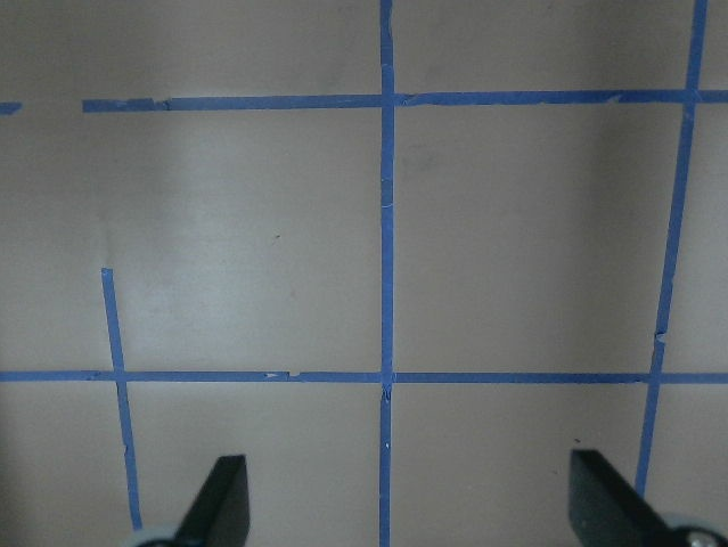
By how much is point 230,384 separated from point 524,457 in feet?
0.93

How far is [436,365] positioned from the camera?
1.566ft

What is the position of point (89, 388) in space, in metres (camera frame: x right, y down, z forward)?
(-0.257, 0.107, 0.497)

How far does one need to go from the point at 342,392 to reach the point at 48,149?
0.33m

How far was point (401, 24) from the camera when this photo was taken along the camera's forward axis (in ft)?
1.35

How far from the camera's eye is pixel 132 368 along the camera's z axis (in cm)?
49.0

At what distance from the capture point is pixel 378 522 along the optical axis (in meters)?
0.52

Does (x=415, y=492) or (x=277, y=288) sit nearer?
(x=277, y=288)

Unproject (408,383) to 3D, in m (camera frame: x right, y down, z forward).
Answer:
(0.040, 0.100, 0.483)

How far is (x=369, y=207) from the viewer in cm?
44.6

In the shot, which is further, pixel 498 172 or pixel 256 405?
pixel 256 405

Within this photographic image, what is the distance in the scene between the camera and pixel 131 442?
0.51m

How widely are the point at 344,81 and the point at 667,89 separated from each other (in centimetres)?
25.4

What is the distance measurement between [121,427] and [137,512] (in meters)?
0.09

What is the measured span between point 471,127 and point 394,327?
182 millimetres

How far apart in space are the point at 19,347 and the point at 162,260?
0.541 feet

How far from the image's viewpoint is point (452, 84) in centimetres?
42.0

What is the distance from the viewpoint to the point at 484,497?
50.8 cm

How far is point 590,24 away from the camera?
1.328 feet

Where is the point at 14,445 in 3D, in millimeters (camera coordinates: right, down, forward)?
(-341, 167, 515)

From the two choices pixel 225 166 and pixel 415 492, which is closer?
pixel 225 166
